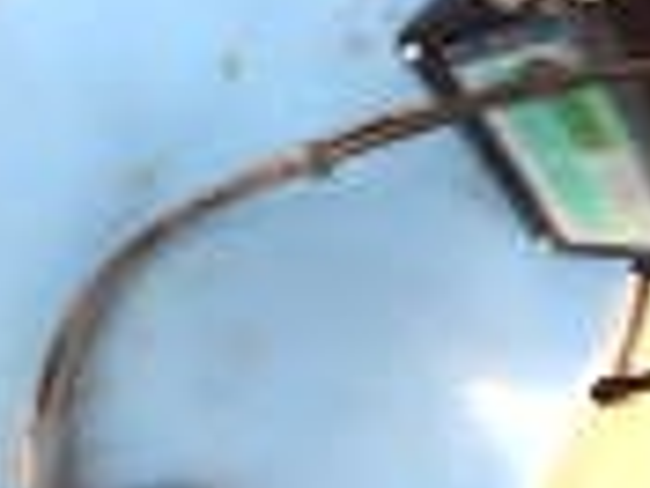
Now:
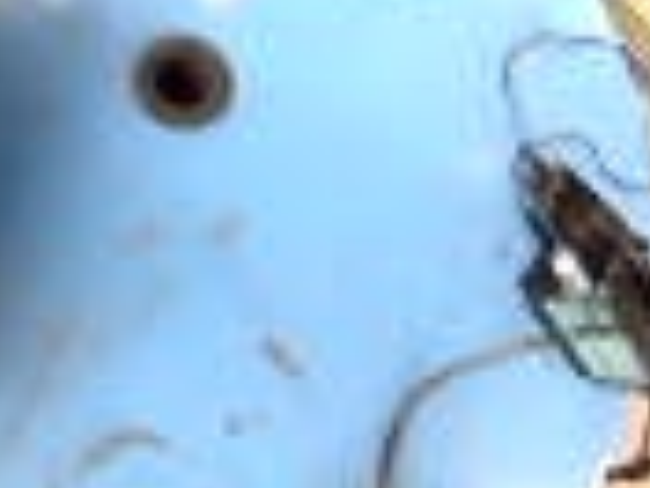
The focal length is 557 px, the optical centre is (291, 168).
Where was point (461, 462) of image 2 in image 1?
[242, 405]
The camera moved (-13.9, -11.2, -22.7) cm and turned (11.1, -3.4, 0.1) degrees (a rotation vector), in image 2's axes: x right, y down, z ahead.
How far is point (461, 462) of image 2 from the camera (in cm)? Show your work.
In image 1: (242, 405)
Lens distortion: too large to triangulate
Estimated depth ≈ 40.4 cm
